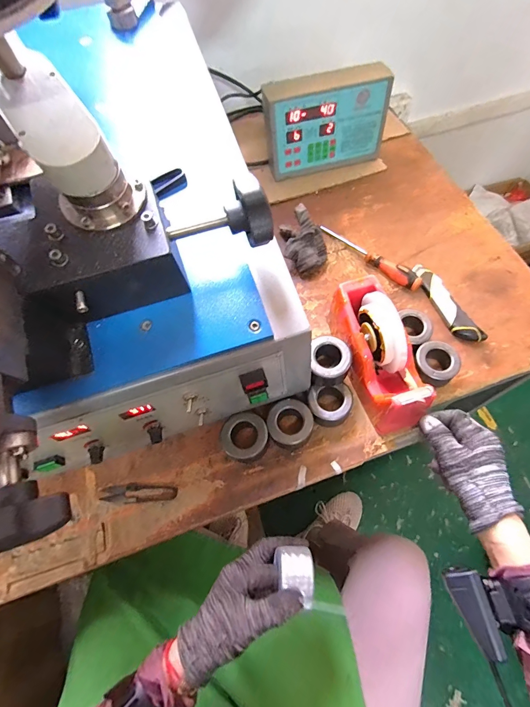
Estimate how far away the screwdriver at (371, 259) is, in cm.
60.2
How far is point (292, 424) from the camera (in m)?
0.448
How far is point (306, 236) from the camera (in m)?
0.559
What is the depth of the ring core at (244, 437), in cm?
45.8
